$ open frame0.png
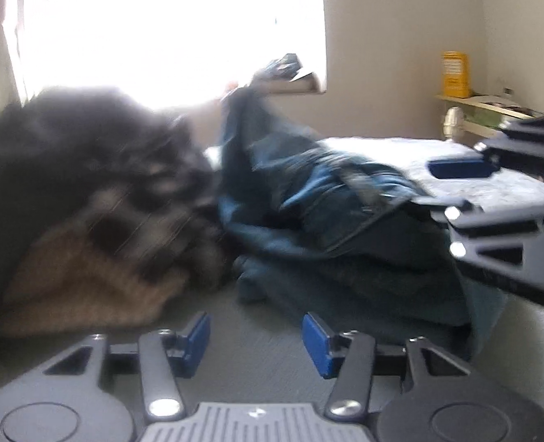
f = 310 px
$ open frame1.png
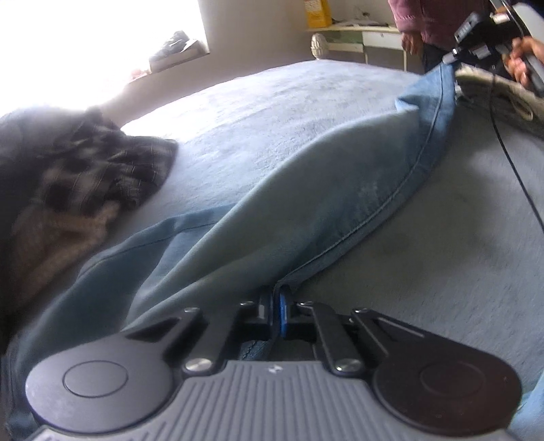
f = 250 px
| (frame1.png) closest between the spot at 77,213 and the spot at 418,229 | the spot at 418,229 |
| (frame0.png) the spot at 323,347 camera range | 10.1cm |
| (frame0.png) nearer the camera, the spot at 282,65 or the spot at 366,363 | the spot at 366,363 |
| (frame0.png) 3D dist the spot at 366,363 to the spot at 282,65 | 206.7cm |
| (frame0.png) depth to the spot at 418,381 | 6.5cm |
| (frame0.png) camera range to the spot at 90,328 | 25.4cm |
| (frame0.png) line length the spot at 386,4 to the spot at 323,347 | 234.5cm |
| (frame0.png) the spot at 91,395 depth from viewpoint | 5.5cm |
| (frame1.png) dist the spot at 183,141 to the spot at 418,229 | 44.7cm |
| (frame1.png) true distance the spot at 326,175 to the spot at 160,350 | 16.6cm |
